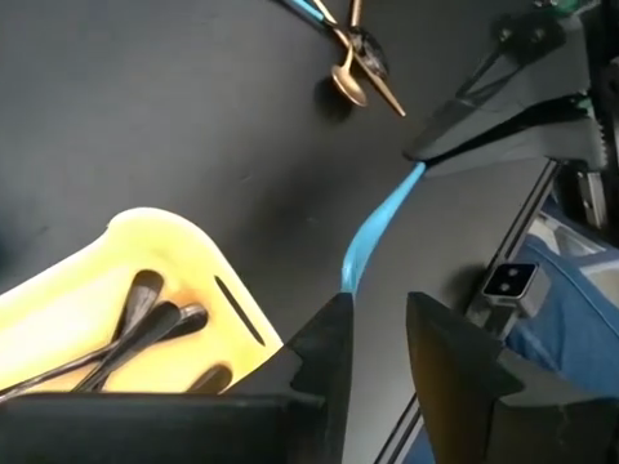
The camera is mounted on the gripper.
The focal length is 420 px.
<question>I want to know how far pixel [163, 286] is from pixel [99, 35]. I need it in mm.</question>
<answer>164 mm</answer>
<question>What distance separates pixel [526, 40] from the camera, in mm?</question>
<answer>173 mm</answer>
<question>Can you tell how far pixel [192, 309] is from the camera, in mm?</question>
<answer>263 mm</answer>
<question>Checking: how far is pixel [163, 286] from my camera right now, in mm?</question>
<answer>266 mm</answer>
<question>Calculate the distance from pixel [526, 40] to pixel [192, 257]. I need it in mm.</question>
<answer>190 mm</answer>
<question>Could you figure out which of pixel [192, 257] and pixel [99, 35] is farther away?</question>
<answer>Pixel [99, 35]</answer>
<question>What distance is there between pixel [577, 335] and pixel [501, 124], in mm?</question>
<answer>609 mm</answer>
